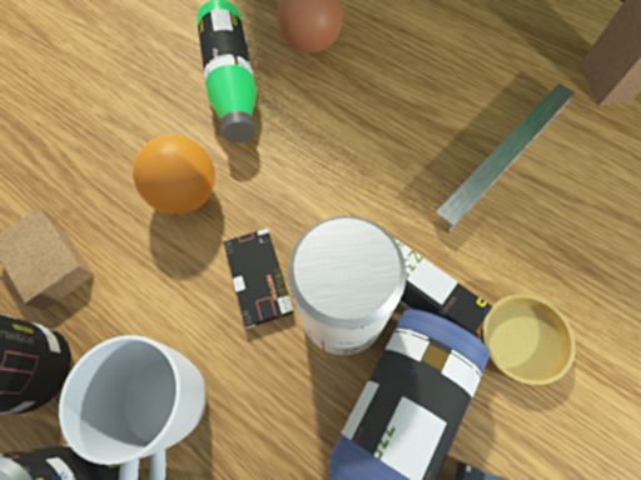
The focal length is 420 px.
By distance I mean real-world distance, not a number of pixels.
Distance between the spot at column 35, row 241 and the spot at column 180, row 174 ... 5.5 inches
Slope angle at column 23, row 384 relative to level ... 90 degrees
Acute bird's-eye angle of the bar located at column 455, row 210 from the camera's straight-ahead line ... 48 degrees
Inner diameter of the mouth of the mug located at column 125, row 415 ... 2.7 inches
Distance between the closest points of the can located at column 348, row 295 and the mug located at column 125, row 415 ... 3.2 inches
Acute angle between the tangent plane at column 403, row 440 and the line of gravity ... 90 degrees
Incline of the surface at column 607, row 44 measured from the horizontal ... 90 degrees
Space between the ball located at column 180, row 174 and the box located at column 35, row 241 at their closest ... 2.9 inches
